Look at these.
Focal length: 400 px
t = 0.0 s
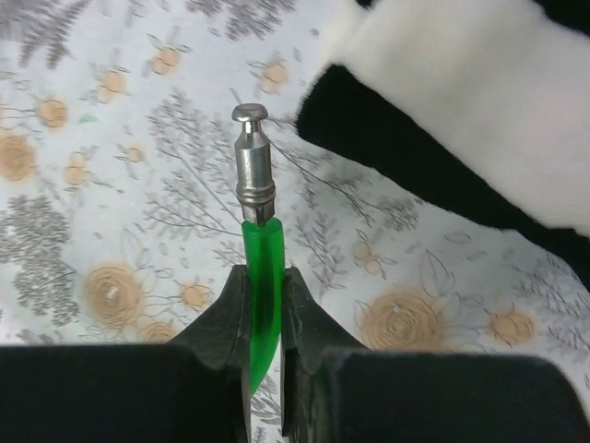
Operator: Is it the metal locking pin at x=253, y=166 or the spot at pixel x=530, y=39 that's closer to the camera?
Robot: the metal locking pin at x=253, y=166
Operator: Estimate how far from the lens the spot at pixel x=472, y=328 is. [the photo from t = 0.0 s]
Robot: approx. 8.5 inches
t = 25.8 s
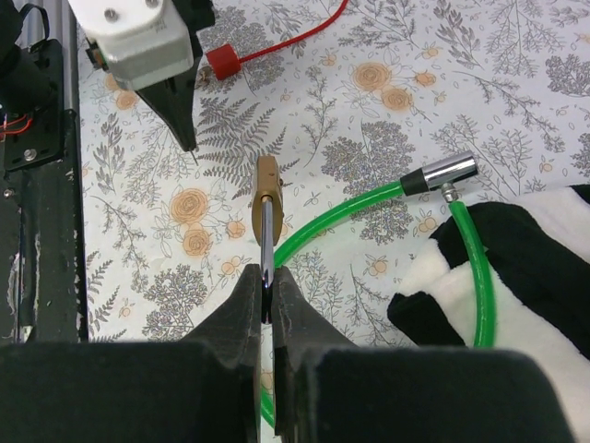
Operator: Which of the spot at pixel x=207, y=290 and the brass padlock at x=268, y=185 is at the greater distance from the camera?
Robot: the spot at pixel x=207, y=290
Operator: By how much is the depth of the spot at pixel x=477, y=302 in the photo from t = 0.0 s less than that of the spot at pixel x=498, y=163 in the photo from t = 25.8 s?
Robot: 6.3 inches
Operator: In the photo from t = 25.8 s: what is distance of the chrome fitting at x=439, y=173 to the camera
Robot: approx. 12.8 inches
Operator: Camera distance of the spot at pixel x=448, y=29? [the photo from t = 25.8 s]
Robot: approx. 17.7 inches
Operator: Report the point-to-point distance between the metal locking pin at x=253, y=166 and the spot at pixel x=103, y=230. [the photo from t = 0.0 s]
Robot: approx. 6.5 inches
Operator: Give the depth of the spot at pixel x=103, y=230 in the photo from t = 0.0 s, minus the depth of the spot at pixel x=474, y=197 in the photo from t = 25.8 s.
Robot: -5.1 inches
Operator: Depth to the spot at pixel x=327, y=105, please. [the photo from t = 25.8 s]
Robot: approx. 16.7 inches
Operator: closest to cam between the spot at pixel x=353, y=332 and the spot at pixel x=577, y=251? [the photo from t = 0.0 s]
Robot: the spot at pixel x=577, y=251
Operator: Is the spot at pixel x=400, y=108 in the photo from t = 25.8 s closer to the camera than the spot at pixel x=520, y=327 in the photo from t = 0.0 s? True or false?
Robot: false
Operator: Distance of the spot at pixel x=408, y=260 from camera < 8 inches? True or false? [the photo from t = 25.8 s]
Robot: false
